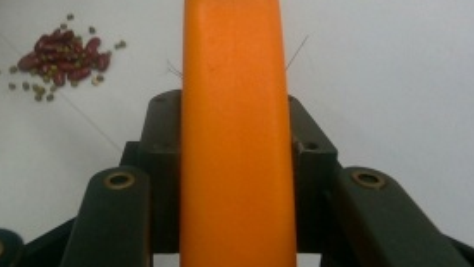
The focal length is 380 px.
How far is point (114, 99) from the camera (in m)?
0.24
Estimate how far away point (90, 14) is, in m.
0.29
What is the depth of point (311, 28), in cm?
27.8
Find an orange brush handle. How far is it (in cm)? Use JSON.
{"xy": [237, 190], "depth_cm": 7.2}
